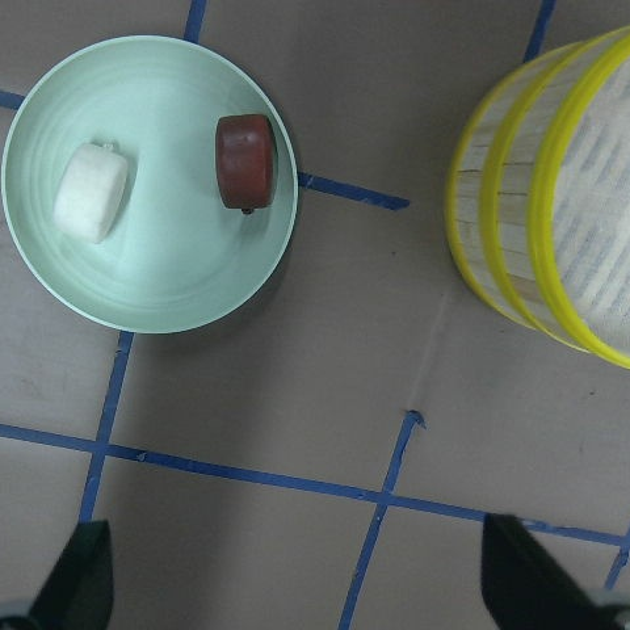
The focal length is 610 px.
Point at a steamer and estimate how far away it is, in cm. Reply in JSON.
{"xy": [538, 183], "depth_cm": 34.9}
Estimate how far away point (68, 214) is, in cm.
40.0
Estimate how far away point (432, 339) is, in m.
0.505
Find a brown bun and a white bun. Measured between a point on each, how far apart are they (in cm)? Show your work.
Brown bun: at (248, 162), depth ~ 40.3 cm
White bun: at (93, 192), depth ~ 39.9 cm
Gap across the image ~ 10.3 cm
Depth gap = 40.3 - 39.9 = 0.4 cm
Straight-line distance = sqrt(gap across the image**2 + depth gap**2) = sqrt(10.3**2 + 0.4**2) = 10.3 cm
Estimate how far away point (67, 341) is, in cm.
46.7
